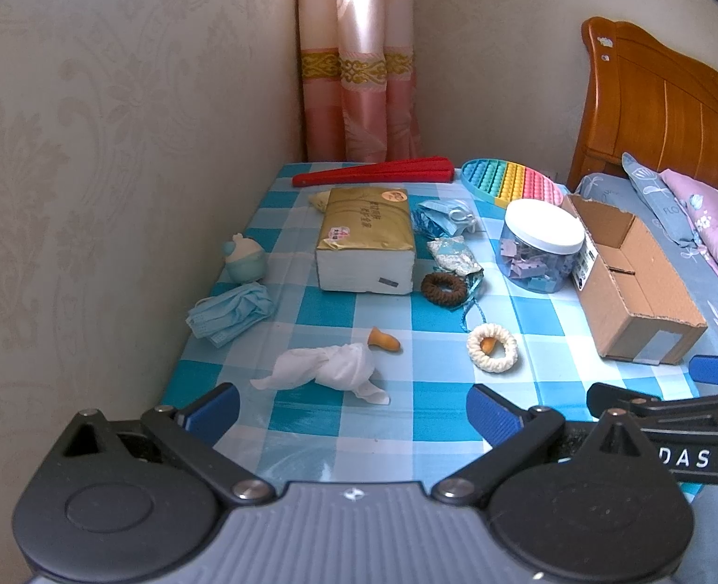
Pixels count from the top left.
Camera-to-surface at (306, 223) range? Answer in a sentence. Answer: The estimated depth of the surface at (306, 223) from the camera is 47.0cm.
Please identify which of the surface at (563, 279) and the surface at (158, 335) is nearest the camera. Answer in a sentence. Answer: In the depth comparison of the surface at (563, 279) and the surface at (158, 335), the closer one is the surface at (158, 335).
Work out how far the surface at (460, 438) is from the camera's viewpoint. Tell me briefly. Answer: The surface at (460, 438) appears at a camera distance of 24.3cm.
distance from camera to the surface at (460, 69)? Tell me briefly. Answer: The surface at (460, 69) is at a depth of 101.0cm.
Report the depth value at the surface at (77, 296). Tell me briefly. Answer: The surface at (77, 296) sits 17.1cm from the camera.
